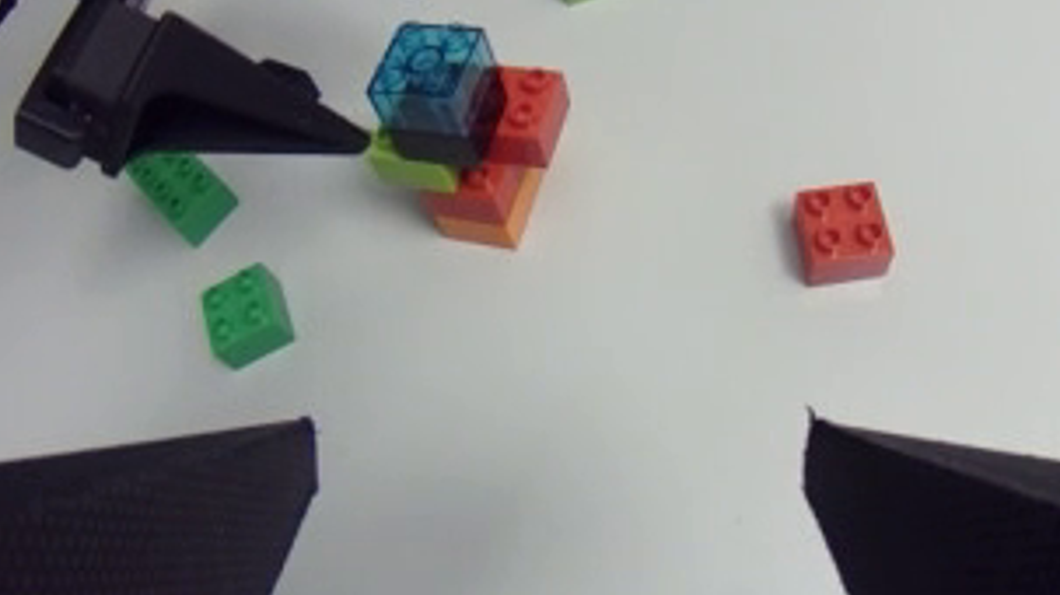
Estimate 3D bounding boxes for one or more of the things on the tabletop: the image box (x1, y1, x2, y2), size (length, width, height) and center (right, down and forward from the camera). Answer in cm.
orange toy brick: [794, 182, 896, 287], [3.3, 3.1, 2.2], [11.4, -2.0, 28.0] cm
green toy brick: [199, 262, 294, 368], [3.6, 3.0, 2.3], [-11.5, 1.1, 31.8] cm

